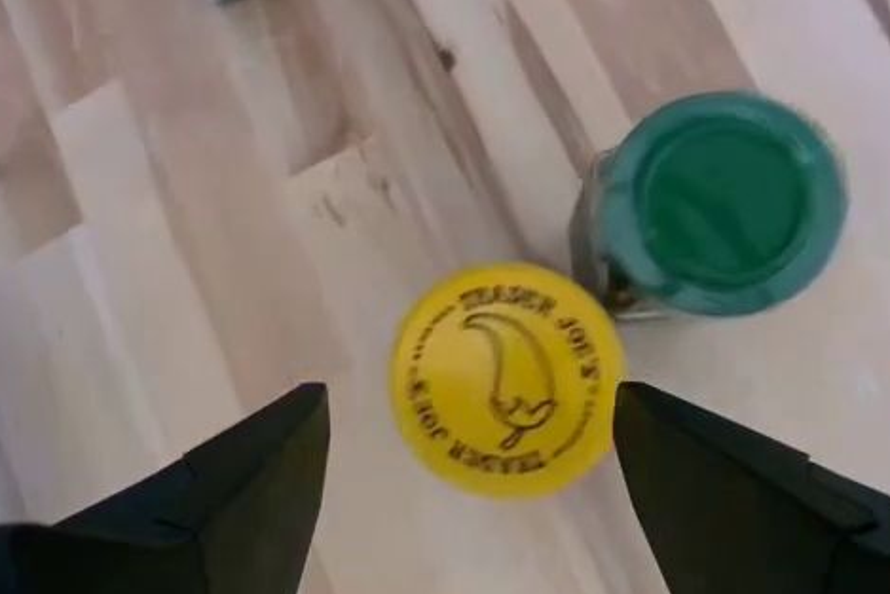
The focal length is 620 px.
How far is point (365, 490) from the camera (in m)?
0.24
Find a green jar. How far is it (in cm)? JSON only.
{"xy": [720, 200], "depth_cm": 12.0}
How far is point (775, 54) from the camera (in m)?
0.22
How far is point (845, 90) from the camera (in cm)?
21.5
